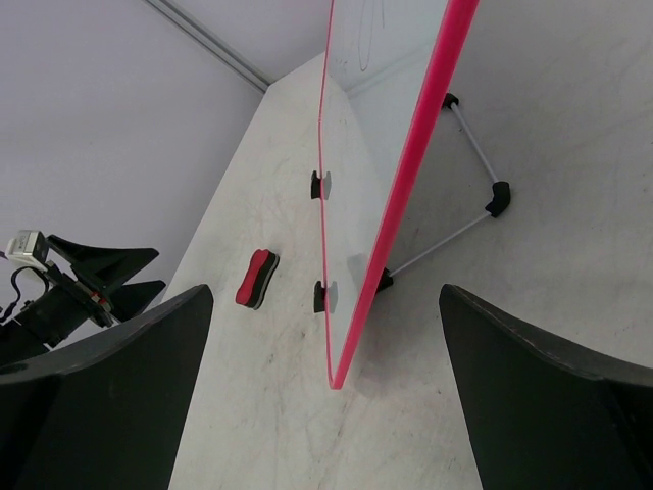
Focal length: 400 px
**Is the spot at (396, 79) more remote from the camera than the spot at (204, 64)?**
No.

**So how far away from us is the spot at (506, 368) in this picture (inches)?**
3.8

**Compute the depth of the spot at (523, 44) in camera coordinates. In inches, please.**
12.6

